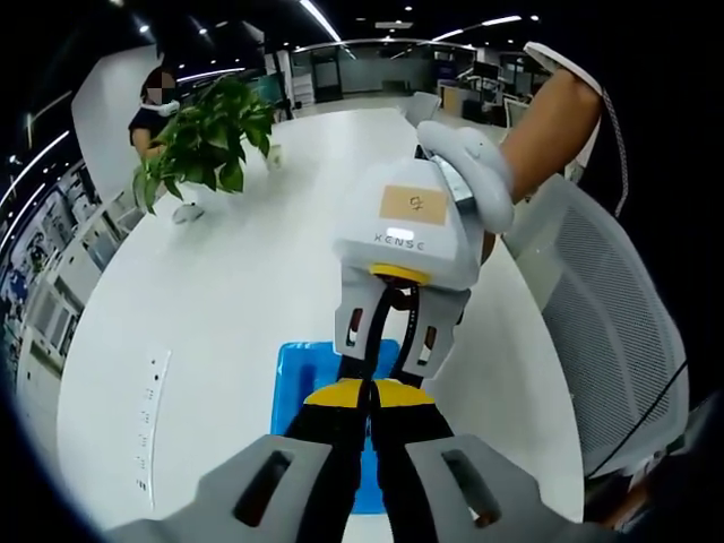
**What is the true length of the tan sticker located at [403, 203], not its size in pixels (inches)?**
0.9 inches

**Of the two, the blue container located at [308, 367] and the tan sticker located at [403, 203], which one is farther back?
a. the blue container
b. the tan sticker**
a. the blue container

